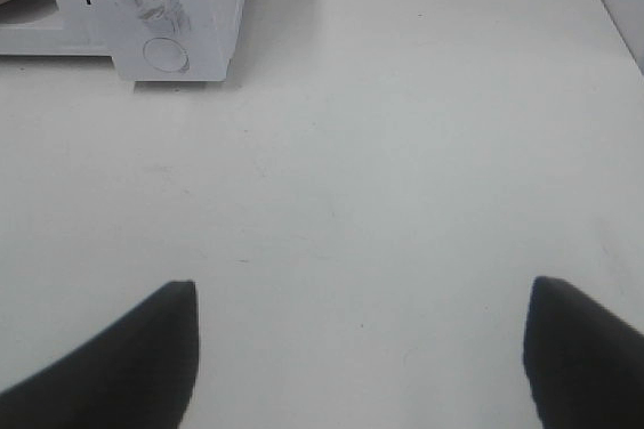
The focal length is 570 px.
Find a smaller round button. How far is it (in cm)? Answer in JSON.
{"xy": [163, 54], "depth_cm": 48.4}
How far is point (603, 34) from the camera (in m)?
0.602
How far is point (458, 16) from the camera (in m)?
0.617
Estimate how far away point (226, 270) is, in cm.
40.1
